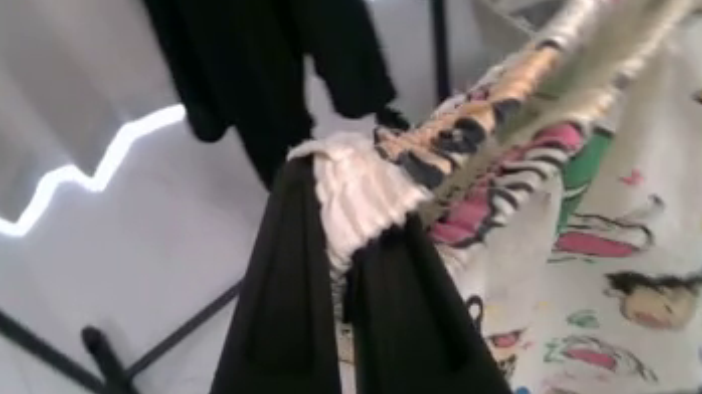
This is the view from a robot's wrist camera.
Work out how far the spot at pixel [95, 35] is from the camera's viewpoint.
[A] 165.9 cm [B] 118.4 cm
B

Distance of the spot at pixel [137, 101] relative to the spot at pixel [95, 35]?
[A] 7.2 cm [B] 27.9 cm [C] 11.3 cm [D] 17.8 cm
D

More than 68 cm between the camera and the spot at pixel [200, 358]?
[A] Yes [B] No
A

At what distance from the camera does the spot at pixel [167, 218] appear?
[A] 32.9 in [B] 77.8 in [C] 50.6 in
C

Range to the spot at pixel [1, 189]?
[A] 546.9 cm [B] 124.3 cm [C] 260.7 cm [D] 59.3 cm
B

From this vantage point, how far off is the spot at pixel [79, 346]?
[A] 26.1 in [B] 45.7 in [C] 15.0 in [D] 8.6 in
B

